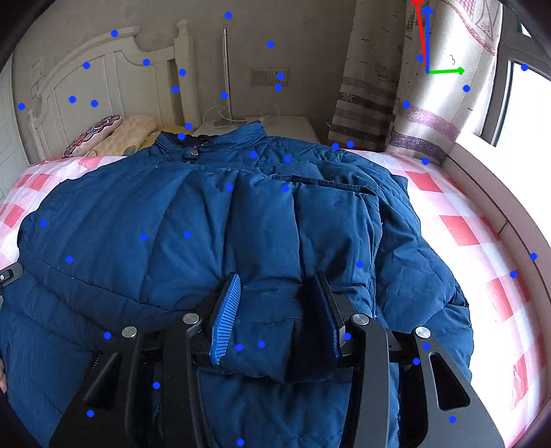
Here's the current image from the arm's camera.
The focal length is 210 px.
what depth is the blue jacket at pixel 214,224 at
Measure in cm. 13.1 cm
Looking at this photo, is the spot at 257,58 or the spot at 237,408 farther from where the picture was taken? the spot at 257,58
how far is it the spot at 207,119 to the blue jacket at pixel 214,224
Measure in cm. 100.1 cm
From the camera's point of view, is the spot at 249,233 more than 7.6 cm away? yep
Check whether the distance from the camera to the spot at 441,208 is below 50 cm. yep
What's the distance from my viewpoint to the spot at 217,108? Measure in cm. 88.6 cm
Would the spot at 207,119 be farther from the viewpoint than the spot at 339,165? yep
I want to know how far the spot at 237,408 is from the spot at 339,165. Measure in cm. 21.6 cm
